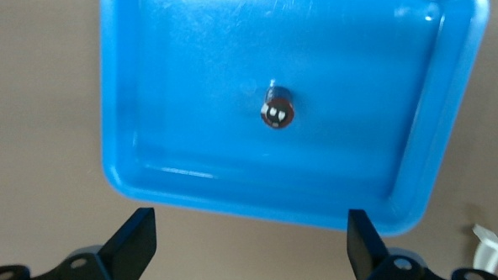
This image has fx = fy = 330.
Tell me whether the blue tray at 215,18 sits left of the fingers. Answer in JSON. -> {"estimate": true}
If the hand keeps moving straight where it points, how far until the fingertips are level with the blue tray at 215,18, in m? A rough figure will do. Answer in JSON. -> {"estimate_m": 0.16}
